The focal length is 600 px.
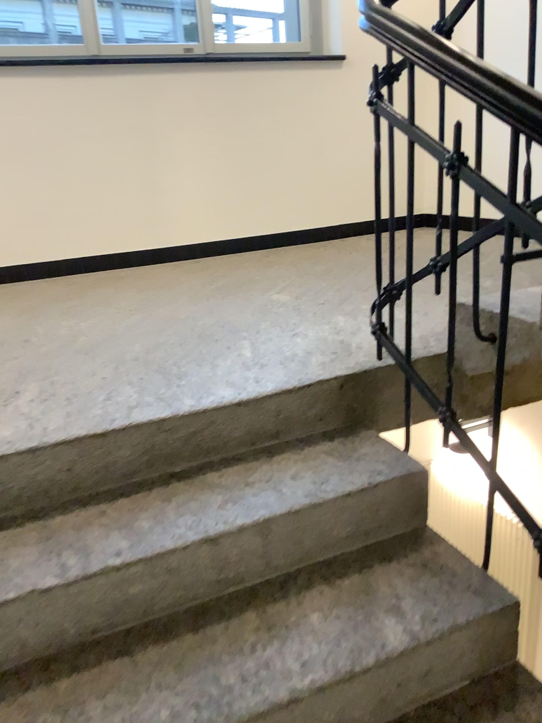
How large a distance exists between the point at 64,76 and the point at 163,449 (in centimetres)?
249

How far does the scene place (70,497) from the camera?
4.59 ft

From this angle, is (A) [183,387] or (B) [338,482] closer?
(B) [338,482]

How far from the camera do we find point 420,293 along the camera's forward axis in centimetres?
221

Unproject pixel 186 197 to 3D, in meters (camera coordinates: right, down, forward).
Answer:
(-0.49, -0.92, 3.55)

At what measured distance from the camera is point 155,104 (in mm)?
3344

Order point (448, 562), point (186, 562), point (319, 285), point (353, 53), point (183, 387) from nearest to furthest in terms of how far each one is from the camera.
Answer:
1. point (186, 562)
2. point (448, 562)
3. point (183, 387)
4. point (319, 285)
5. point (353, 53)

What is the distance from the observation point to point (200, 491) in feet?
4.52

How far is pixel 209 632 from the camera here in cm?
116

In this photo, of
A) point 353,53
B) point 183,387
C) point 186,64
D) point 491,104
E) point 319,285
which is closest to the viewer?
point 491,104

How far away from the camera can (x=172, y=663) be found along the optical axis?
1.10 metres

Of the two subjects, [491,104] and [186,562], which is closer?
[491,104]

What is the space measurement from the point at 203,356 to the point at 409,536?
0.81 m

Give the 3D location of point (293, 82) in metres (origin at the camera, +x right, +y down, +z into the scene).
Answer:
(0.14, -1.64, 3.63)

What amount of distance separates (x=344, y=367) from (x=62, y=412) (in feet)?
2.47

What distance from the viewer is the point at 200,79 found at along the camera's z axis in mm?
3395

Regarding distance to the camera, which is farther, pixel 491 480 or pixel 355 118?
pixel 355 118

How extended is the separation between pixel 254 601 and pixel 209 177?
282 centimetres

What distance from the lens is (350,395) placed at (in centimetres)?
165

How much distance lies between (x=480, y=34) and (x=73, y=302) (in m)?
2.73

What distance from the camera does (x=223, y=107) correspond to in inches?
138

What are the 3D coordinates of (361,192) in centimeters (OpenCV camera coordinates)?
(60, -107, 396)

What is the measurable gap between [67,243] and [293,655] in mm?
2787
